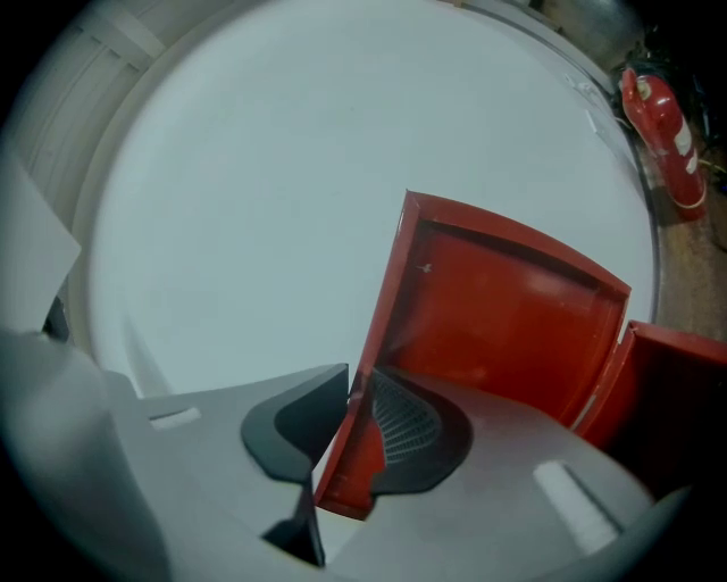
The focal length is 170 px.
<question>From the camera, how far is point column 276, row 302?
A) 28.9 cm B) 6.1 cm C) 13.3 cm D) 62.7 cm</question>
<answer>C</answer>
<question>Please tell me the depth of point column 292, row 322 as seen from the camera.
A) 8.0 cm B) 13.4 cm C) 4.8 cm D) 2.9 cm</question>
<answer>B</answer>
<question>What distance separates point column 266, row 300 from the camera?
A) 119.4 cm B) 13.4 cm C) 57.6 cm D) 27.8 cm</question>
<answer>B</answer>
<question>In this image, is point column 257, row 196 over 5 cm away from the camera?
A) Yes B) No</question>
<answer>A</answer>
